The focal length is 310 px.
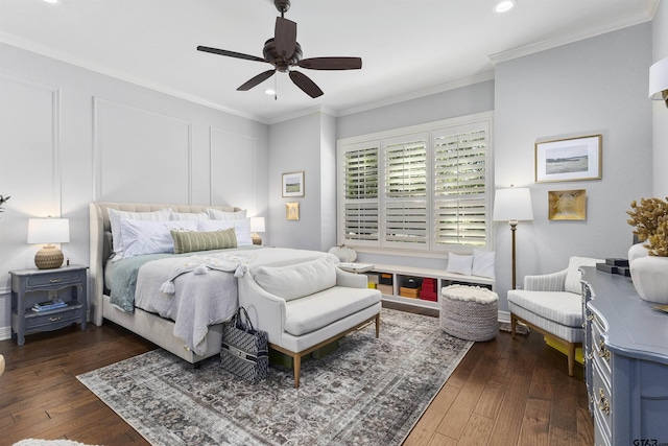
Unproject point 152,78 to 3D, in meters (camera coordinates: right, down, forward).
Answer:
(-2.36, -1.88, 4.09)

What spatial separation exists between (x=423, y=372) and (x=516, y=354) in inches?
37.1

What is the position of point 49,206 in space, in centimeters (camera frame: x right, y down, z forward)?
(-308, -18, 340)

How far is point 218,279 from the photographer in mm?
2443

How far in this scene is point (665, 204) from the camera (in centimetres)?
150

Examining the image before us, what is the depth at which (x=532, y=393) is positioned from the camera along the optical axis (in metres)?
2.16

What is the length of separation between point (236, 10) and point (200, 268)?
2.24 meters

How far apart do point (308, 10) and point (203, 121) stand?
2.82 m

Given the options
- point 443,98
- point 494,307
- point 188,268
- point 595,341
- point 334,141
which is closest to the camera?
point 595,341

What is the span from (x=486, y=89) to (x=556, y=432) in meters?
3.75

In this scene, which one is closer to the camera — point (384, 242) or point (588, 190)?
point (588, 190)

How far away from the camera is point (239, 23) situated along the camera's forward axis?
2930mm

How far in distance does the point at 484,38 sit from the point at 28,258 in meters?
5.25

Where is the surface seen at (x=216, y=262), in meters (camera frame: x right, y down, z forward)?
(-0.99, 0.34, 2.65)

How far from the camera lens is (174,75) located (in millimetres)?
4016

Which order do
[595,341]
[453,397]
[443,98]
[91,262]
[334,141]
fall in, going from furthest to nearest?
[334,141]
[443,98]
[91,262]
[453,397]
[595,341]

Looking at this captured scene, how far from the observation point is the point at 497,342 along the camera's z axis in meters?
3.03

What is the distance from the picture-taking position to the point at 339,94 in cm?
471

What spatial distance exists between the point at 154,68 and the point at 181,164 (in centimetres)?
131

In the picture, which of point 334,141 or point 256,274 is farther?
point 334,141

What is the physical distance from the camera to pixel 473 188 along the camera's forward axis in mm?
4125

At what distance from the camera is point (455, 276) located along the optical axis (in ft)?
13.0

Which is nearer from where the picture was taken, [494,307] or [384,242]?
[494,307]
